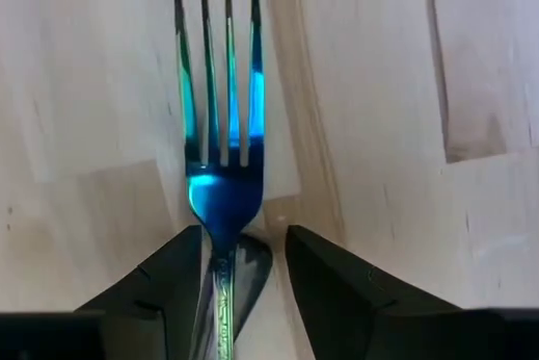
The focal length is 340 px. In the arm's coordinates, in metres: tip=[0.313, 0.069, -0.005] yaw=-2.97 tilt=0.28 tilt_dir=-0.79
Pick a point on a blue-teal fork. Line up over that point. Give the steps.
Blue-teal fork: at (226, 196)
Going straight down, the gripper lands at: (254, 244)
Gap right in the picture ≈ -0.007 m
Gap up in the picture ≈ 0.016 m
Picture right, in the arm's axes = (cos(yaw), sin(yaw)) = (cos(-2.97), sin(-2.97)) = (-0.985, -0.171)
Picture up, in the arm's axes = (-sin(yaw), cos(yaw)) = (0.171, -0.985)
Move = gap right × picture right + gap up × picture up = -0.007 × (-0.985, -0.171) + 0.016 × (0.171, -0.985) = (0.010, -0.015) m
New position = tip + move = (0.313, 0.069) + (0.010, -0.015) = (0.323, 0.054) m
Length of the move = √(0.010² + (-0.015)²) = 0.018 m
Lined up to begin with (within 0.02 m)? 0.018 < 0.02, so yes
